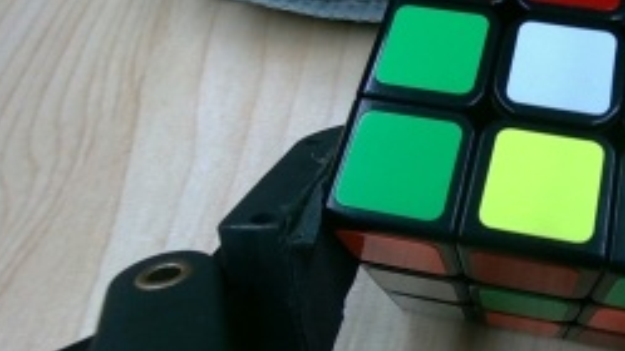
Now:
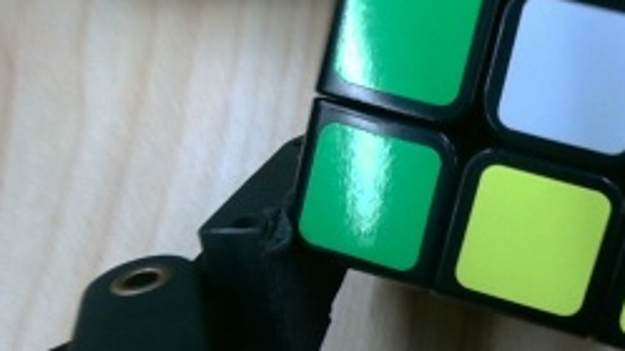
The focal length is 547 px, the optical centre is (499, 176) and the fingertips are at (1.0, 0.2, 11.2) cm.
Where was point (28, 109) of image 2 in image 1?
[148, 139]
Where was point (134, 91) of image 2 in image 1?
[239, 127]
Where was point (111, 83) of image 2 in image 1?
[220, 119]
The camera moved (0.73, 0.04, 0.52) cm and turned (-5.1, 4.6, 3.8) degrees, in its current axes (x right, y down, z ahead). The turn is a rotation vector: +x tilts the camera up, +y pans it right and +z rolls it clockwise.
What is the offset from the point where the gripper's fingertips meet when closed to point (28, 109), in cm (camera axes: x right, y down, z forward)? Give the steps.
Match in image 1: (148, 139)
Lens distortion: small
Without the rotation = (148, 139) rotated by (5.1, -4.6, -3.8) degrees = (76, 113)
Disparity in x = 76 - 28 = 48 px
Pixels from centre = 76 - 499 = -423 px
Depth = (focal length × move right - pixels from centre × move ahead) / disparity = (547 × 0.73 - (-423) × 0.52) / 48 = (399.31 - (-219.96)) / 48 = 619.27 / 48 = 12.9 cm
Right of the camera = (x - centre x) × depth / focal length = (28 - 499) × 12.9 / 547 = -11.1 cm
Down from the camera = (y - centre y) × depth / focal length = (109 - 176) × 12.9 / 547 = -1.6 cm
Offset = (right, down, depth) - fingertips = (-11.1, -1.6, 12.9) - (1.0, 0.2, 11.2) = (-12.1, -1.8, 1.7) cm
Would the fingertips close on that exact spot? no
